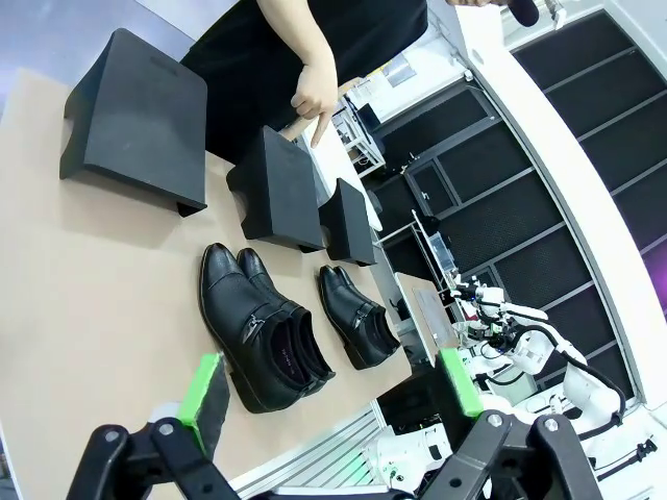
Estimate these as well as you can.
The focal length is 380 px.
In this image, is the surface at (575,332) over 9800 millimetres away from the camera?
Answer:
No
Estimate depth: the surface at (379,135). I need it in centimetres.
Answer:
It's 575.1 centimetres away.
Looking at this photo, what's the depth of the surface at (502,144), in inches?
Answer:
It's about 189.6 inches away.
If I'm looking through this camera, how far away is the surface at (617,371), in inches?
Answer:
The camera is 145.3 inches from the surface at (617,371).
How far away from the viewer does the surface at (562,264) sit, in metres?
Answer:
It's about 4.293 metres away.
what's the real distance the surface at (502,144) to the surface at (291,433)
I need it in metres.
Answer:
Somewhere around 5.259 metres.
